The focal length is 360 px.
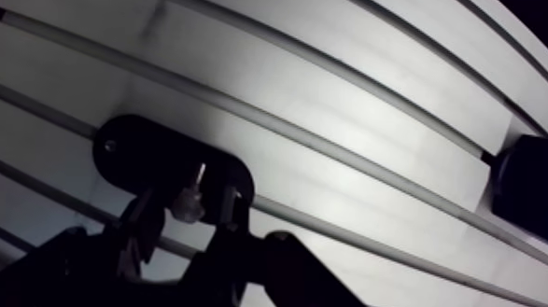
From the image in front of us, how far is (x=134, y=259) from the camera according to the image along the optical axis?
128 millimetres

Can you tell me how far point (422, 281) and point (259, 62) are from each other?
21.0 cm

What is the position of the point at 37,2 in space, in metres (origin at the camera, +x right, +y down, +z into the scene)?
(-0.155, -0.103, 0.184)

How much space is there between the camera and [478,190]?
25.5 cm

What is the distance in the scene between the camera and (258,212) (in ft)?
0.753

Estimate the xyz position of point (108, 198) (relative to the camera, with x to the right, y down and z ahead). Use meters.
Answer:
(-0.106, 0.028, 0.212)

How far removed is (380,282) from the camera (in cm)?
25.2

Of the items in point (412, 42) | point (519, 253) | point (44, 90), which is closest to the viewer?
point (44, 90)

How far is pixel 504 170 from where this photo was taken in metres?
0.245

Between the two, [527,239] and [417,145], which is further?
[527,239]

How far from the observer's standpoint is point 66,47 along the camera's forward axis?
0.638 feet

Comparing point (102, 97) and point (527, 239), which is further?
point (527, 239)

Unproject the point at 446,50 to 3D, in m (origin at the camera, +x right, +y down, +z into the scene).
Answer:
(0.129, -0.077, 0.236)

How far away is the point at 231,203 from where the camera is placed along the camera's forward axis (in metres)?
0.165

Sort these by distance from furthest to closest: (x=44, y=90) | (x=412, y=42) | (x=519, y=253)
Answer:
(x=519, y=253) → (x=412, y=42) → (x=44, y=90)

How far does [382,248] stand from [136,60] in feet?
0.712

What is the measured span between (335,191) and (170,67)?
13.2 cm

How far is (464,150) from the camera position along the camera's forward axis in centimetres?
24.7

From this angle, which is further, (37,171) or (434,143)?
(434,143)

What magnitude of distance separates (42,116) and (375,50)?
226 mm

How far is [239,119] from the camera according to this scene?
218mm

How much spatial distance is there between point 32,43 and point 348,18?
0.210 metres

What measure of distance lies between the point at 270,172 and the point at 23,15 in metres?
0.200
